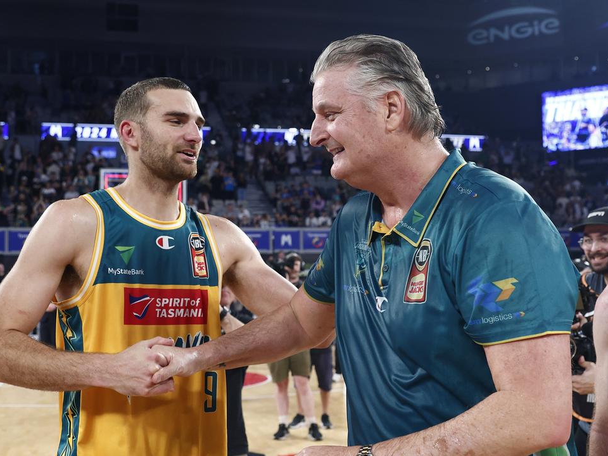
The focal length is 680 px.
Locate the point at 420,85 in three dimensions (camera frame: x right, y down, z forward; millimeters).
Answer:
(329, -405, 1903)

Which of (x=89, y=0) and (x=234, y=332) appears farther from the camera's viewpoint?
(x=89, y=0)

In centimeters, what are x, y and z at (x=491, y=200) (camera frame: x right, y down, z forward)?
(46, -7, 165)

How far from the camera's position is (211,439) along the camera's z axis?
288 cm

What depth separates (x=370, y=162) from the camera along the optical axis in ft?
6.22

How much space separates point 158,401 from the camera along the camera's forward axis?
2.78 meters

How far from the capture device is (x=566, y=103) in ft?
85.8

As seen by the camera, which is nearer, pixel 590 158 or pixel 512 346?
pixel 512 346

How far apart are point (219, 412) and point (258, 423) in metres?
5.95

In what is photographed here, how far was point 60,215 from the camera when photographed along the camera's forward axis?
8.93ft

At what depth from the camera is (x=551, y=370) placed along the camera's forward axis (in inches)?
57.8

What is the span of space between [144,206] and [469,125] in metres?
29.1

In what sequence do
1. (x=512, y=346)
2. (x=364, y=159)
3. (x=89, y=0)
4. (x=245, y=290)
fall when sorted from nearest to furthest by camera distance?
(x=512, y=346)
(x=364, y=159)
(x=245, y=290)
(x=89, y=0)

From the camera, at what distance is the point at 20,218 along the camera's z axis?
54.4 ft

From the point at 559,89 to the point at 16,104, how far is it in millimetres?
20700

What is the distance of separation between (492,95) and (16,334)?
98.9 ft

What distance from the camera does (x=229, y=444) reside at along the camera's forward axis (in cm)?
555

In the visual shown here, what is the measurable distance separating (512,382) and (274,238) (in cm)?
1504

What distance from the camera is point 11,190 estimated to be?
18.6 metres

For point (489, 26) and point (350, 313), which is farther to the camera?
point (489, 26)

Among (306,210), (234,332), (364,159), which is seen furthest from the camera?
(306,210)

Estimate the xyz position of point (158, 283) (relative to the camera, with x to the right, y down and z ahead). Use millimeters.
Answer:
(-613, 233, 2872)

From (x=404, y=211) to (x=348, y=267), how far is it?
0.82ft
